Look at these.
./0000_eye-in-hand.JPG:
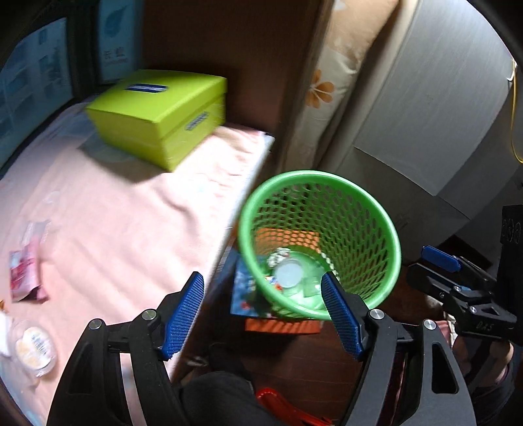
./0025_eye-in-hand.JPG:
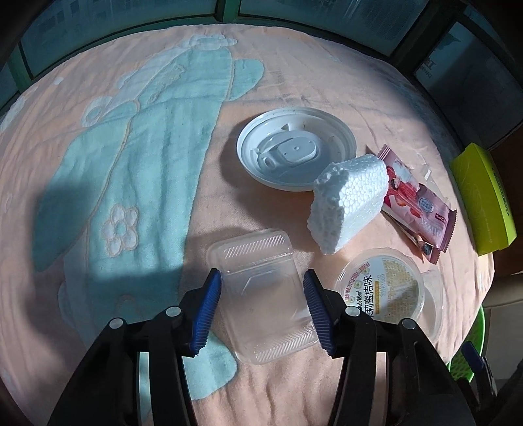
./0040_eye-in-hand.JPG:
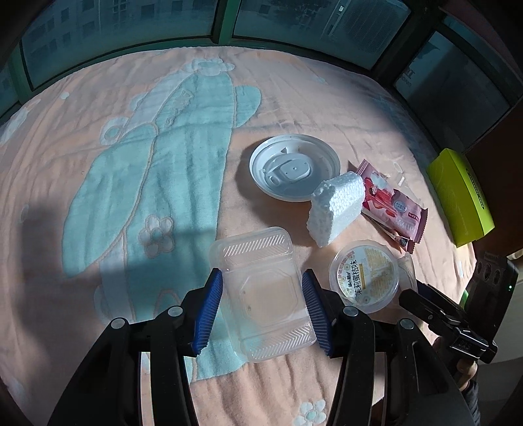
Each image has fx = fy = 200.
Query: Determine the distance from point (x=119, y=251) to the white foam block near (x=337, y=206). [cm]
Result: Best guess: 19.4 centimetres.
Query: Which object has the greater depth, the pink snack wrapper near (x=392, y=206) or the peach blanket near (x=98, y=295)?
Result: The more distant is the pink snack wrapper.
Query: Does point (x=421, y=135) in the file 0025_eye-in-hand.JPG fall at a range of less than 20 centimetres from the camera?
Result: no
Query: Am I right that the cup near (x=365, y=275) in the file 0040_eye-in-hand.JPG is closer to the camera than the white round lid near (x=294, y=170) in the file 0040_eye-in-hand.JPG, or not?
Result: yes
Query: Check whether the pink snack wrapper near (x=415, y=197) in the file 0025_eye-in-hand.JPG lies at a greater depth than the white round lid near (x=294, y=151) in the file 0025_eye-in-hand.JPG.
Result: yes
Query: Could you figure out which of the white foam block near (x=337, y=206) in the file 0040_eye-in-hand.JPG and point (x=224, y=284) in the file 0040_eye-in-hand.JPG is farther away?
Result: The white foam block near (x=337, y=206) in the file 0040_eye-in-hand.JPG, it's more distant.
